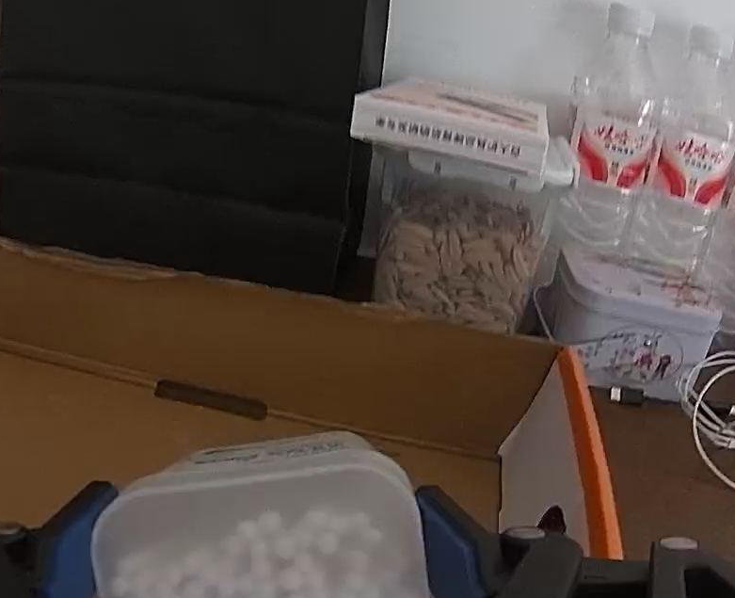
range to point (326,56): 384 millimeters
camera-to-point (478,151) distance: 333 millimeters
point (469,35) z-depth: 478 millimeters
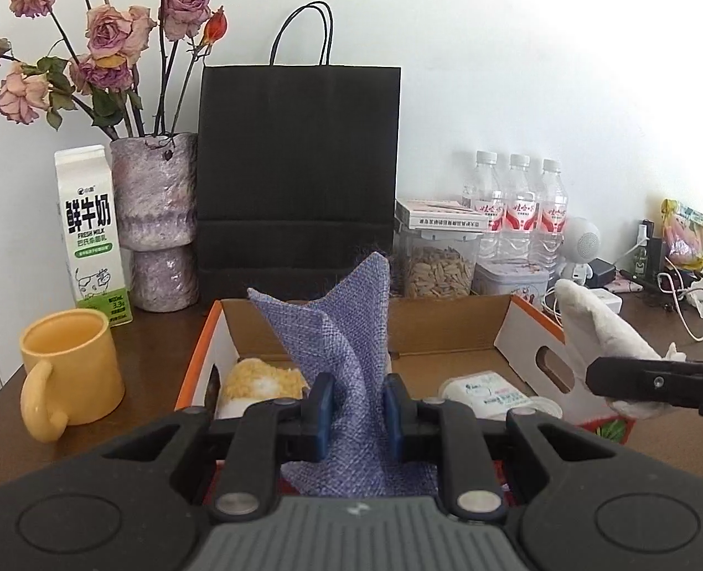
range to point (219,175): 488 millimeters
camera-to-point (294,16) distance: 497 millimeters
point (295,183) z-depth: 503 millimeters
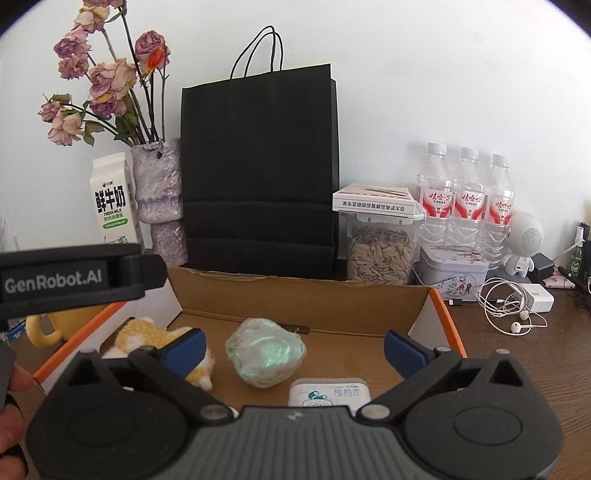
range to point (146,374): 68 millimeters
camera-to-point (99,102) distance: 280 millimeters
point (455,97) z-depth: 353 millimeters
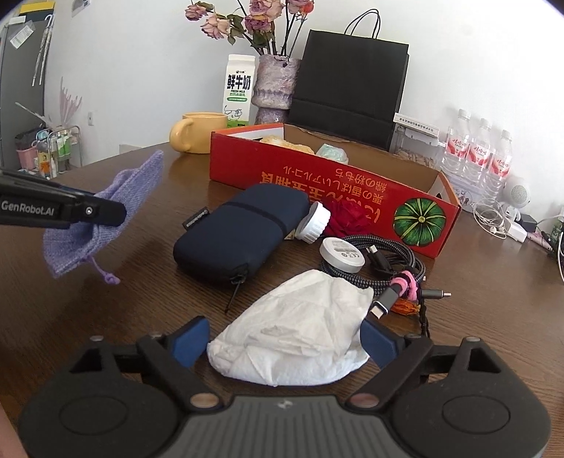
range to point (418,167): 451 millimeters
camera-to-point (452,315) distance: 203 millimeters
point (147,227) z-depth: 253 millimeters
